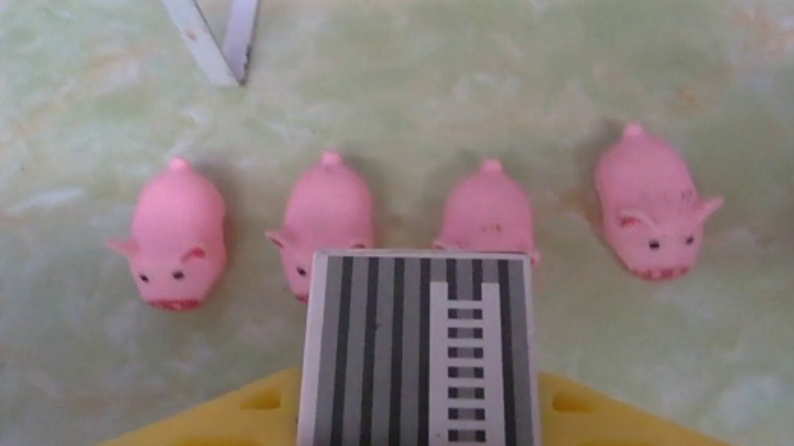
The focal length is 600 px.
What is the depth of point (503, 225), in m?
0.187
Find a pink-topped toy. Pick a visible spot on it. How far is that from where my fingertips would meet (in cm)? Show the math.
Where the fingertips would meet: at (416, 369), depth ~ 9.5 cm
Pink-topped toy: at (655, 210), depth ~ 18.5 cm
Forward = object depth - fingertip depth = 18.5 - 9.5 = 9.0 cm
Right of the fingertips ~ 7.5 cm
Down from the fingertips ~ -2.1 cm
Straight-line distance = sqrt(forward**2 + right**2 + down**2) = sqrt(9.0**2 + 7.5**2 + (-2.1)**2) = 11.9 cm
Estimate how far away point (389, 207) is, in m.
0.220
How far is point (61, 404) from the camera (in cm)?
19.7
